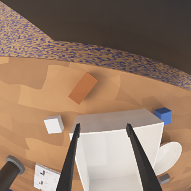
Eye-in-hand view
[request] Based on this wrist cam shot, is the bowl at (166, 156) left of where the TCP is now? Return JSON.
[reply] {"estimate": false}
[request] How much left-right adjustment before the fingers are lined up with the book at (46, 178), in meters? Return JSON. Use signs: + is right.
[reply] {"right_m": -0.185}
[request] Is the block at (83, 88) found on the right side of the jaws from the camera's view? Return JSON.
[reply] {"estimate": false}
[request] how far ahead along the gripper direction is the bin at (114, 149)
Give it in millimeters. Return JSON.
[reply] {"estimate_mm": 69}
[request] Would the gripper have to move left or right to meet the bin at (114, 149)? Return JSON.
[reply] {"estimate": "right"}
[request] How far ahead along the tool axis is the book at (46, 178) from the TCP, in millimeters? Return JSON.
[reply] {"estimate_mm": 21}
